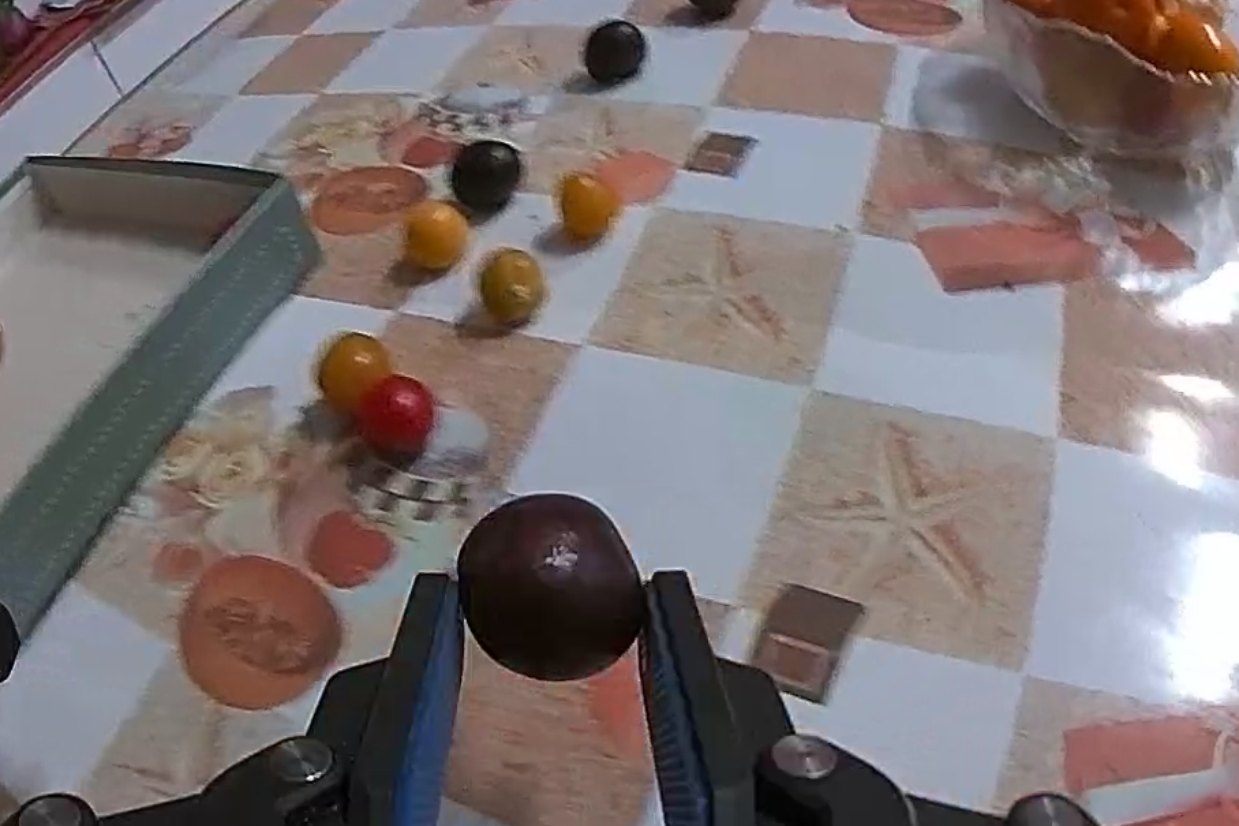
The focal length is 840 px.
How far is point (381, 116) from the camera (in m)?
0.352
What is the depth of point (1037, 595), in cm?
15.6
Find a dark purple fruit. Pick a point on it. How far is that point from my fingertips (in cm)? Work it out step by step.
Where the fingertips would meet: at (553, 623), depth ≈ 12.9 cm
Dark purple fruit: at (550, 602), depth ≈ 11.0 cm
Ahead = object depth − fingertip depth = 11.0 − 12.9 = -1.9 cm
Right of the fingertips ≈ -0.1 cm
Down from the fingertips ≈ -0.8 cm
Straight-line distance = √(ahead² + right² + down²) = √((-1.9)² + (-0.1)² + (-0.8)²) = 2.1 cm
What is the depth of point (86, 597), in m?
0.218
